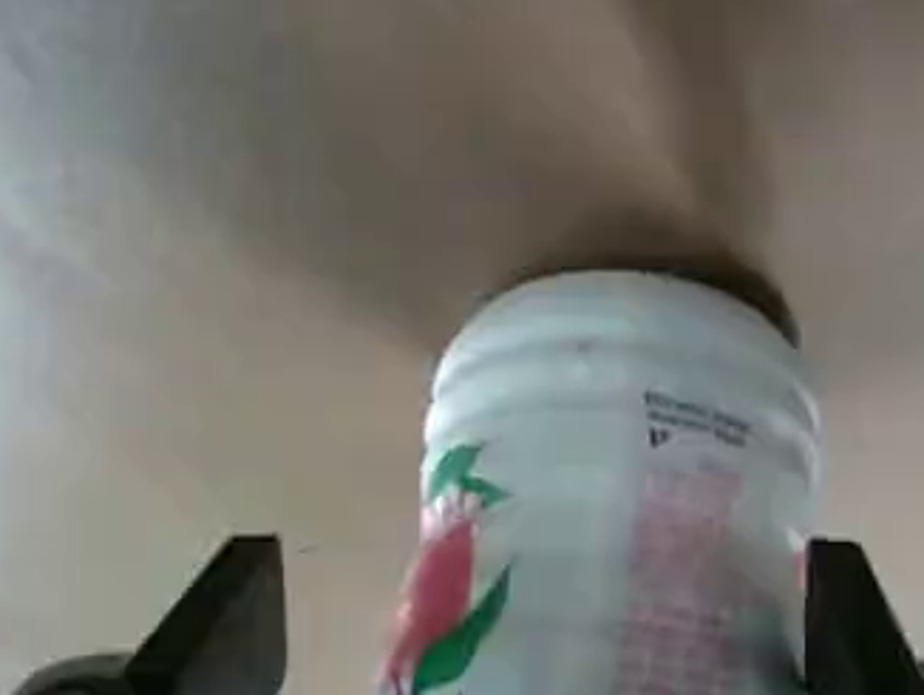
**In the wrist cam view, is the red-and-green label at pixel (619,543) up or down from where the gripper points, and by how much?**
up by 1.1 centimetres

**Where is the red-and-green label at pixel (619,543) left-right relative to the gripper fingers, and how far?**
right by 1.0 centimetres

